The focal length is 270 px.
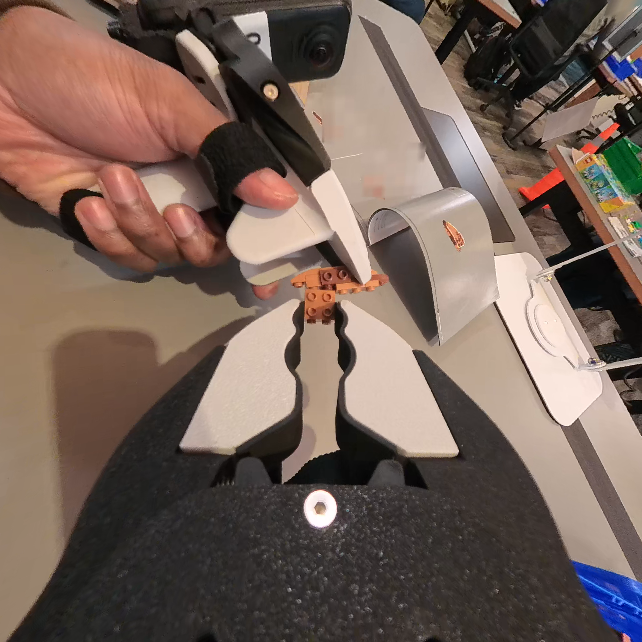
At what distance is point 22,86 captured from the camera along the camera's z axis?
0.327ft

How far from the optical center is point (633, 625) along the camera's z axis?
0.742 feet

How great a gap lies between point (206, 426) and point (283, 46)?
0.206m

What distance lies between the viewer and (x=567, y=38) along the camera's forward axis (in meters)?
2.379

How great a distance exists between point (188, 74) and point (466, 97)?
4021 mm

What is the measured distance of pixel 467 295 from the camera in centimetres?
27.9

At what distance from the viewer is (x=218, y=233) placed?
0.506ft

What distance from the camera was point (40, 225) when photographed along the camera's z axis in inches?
6.39

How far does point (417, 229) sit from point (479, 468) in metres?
0.213

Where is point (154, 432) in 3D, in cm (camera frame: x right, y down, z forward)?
(-4.1, 2.7, 6.6)

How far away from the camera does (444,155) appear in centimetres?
41.9

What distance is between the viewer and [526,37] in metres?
2.550

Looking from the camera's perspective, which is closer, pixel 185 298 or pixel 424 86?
pixel 185 298

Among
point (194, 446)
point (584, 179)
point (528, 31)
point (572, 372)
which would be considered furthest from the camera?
point (528, 31)

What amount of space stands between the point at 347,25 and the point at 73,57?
14.2cm

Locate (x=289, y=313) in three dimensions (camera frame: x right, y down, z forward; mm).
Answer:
(-14, -3, 114)

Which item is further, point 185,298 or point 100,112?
point 185,298
